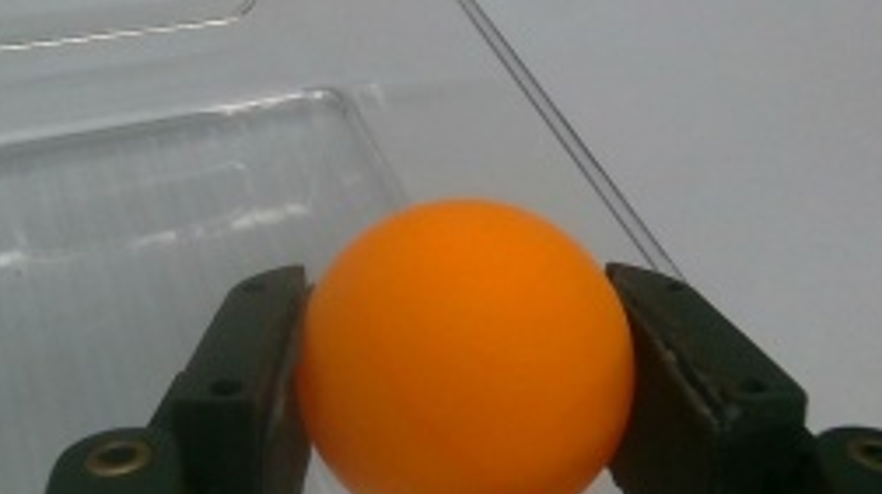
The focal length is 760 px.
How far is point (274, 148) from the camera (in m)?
0.26
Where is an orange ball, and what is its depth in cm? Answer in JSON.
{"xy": [467, 352], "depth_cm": 6.8}
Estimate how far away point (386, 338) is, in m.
0.07
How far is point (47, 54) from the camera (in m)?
0.27
